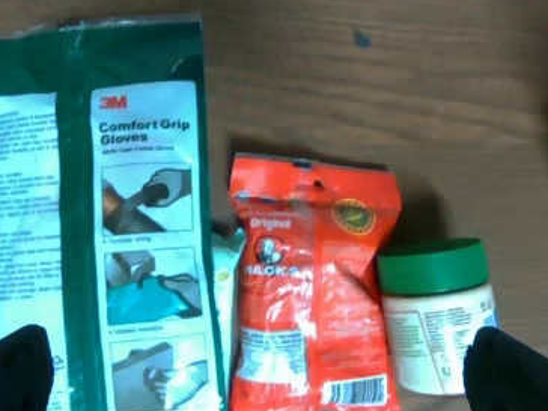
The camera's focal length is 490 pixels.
To blur out the green glove pack for privacy, which half of the image can stay sharp, left or right?
1. right
2. left
Answer: 1. right
If a grasp were aimed at the exact centre of this view, on which side of the green glove pack would the gripper close, left or right?
1. right
2. left
Answer: 1. right
